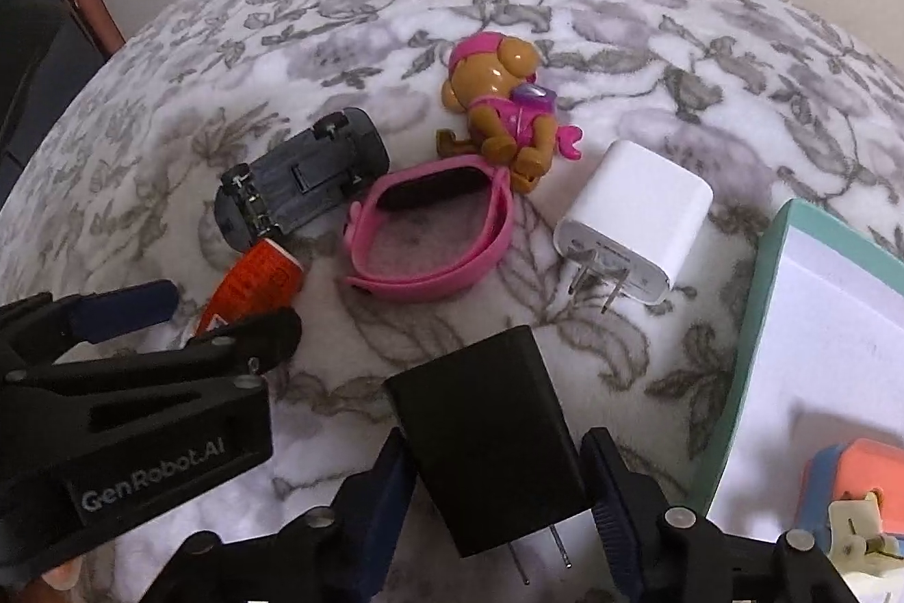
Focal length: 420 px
how wide would u say the black charger block seen at (x=481, y=417) is
Use cm.
Answer: Roughly 3.9 cm.
distance from camera to the black charger block seen at (x=481, y=417)? Use cm.
Answer: Roughly 10.3 cm.
